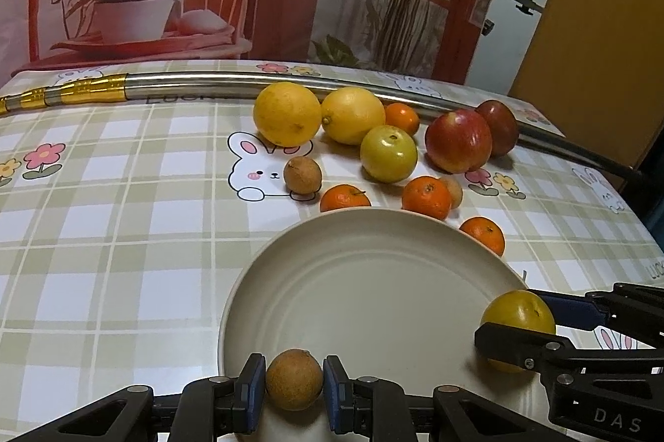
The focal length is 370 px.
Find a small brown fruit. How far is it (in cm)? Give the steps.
Pixel: (294, 380)
Opposite edges: (294, 348), (294, 412)
Size in the image = 412 - 348 = 64 px
Physical size ≈ 2.5 cm
Distance from the camera = focal length * physical size / size in the image = 370 * 2.5 / 64 = 14.5 cm
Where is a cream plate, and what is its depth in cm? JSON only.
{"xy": [373, 277], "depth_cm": 20.8}
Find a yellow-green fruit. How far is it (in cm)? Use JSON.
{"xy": [389, 154], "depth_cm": 25.9}
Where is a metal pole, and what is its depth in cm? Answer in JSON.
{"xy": [210, 84], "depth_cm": 32.1}
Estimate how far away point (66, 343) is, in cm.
16.2
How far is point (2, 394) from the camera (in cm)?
13.4
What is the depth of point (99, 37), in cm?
47.4
